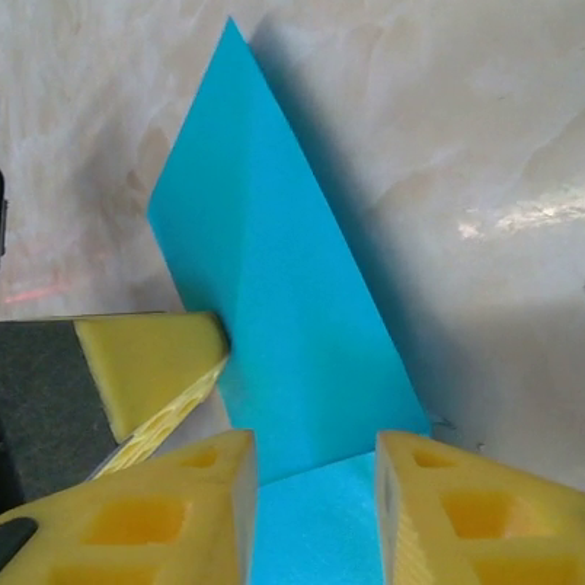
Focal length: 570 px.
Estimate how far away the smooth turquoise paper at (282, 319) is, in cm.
15.2
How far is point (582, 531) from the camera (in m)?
0.061
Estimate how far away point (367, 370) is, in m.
0.129
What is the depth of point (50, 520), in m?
0.064
